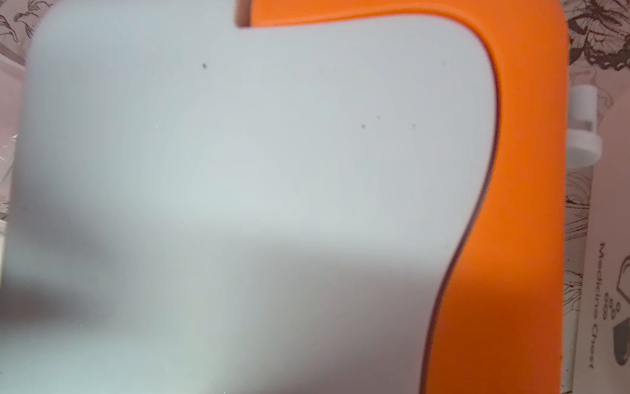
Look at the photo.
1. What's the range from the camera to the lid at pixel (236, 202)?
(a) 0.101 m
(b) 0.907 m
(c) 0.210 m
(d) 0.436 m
(a)
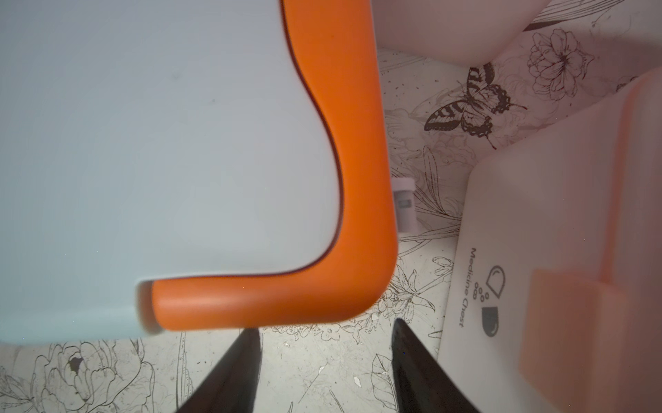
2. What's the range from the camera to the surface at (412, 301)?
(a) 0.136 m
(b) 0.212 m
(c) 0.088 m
(b)
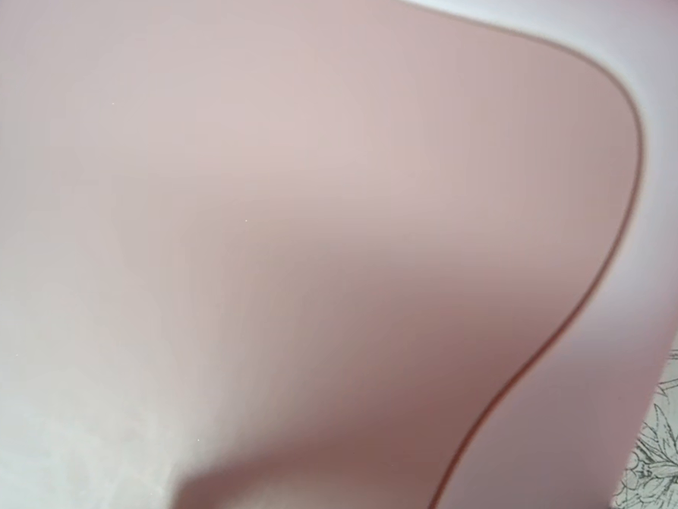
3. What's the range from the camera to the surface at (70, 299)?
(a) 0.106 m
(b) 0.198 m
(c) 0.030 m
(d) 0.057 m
(a)
